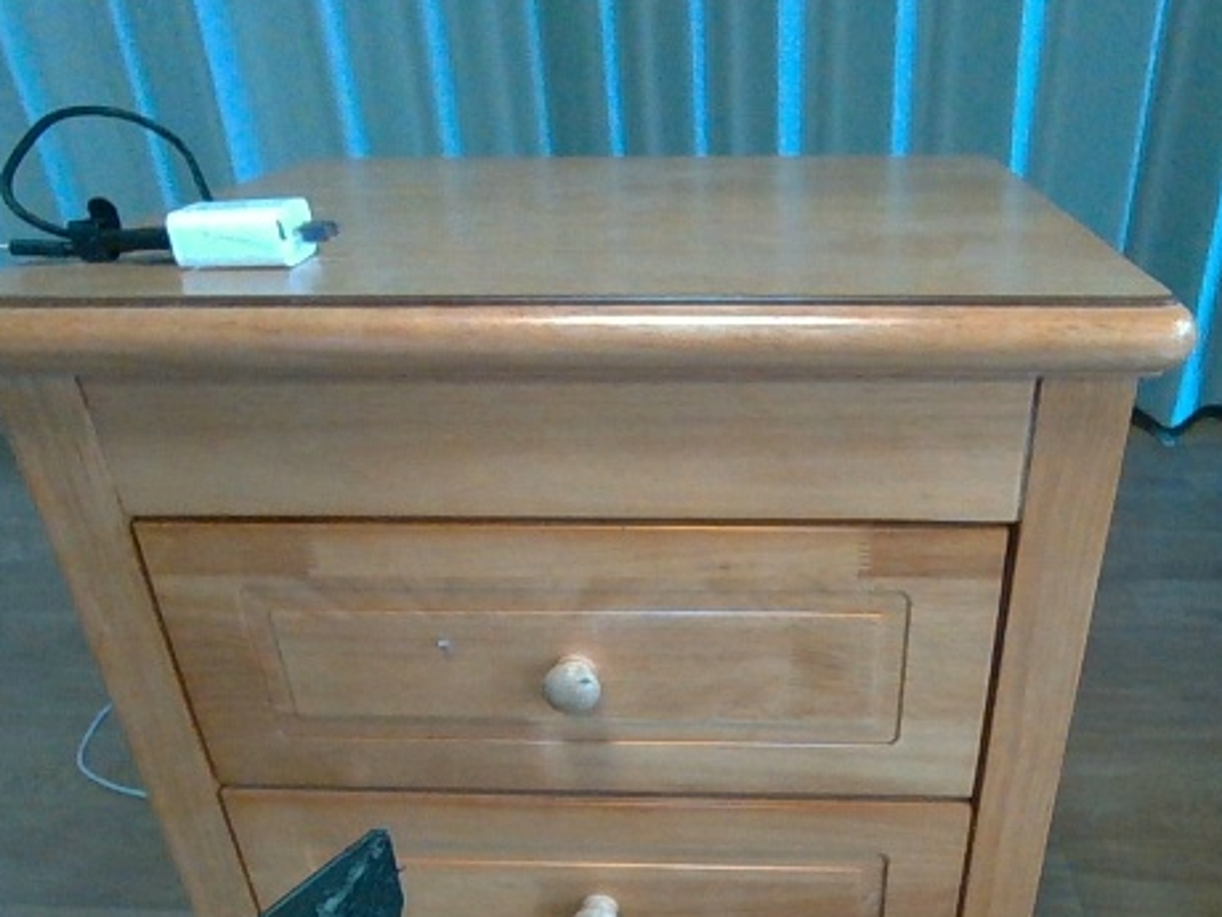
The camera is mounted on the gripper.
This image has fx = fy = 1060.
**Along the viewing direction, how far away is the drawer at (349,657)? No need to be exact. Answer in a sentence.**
The range from the camera to the drawer at (349,657) is 19 in.

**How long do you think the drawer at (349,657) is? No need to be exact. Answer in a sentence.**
At full length, the drawer at (349,657) measures close to 14 in.

